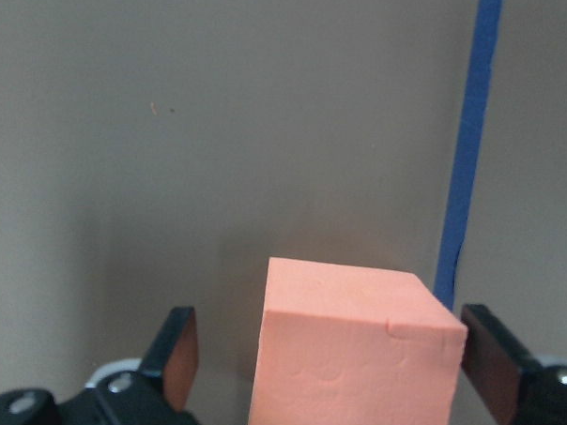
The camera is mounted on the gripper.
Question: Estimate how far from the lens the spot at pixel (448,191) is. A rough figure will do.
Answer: roughly 19 centimeters

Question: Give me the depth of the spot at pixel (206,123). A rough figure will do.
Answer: roughly 18 centimeters

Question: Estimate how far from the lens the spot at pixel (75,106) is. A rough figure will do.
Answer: roughly 18 centimeters

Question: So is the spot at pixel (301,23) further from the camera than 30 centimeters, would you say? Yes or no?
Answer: no

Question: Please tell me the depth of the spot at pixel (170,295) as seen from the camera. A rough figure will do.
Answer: roughly 19 centimeters

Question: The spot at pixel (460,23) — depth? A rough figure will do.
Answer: roughly 18 centimeters

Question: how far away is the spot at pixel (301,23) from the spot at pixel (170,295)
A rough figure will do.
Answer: roughly 13 centimeters

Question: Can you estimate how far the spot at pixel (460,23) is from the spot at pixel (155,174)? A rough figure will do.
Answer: roughly 14 centimeters

